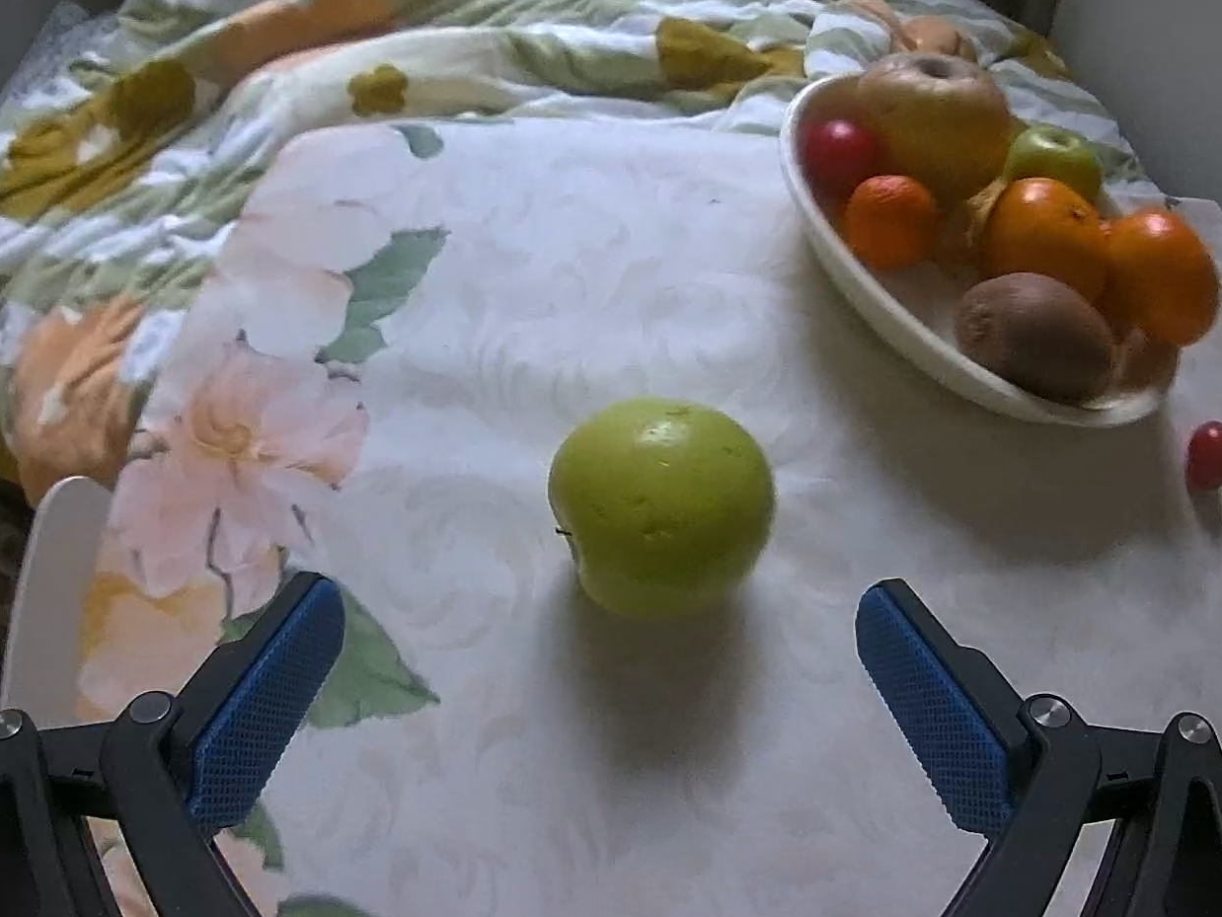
**Which half of a non-mirrored copy of this photo contains the part of the white bowl at (815, 215), left or right?**
Right.

**Which way should the wrist camera pan, left or right, to push the white bowl at (815, 215) out of the image soonest?**
Left.

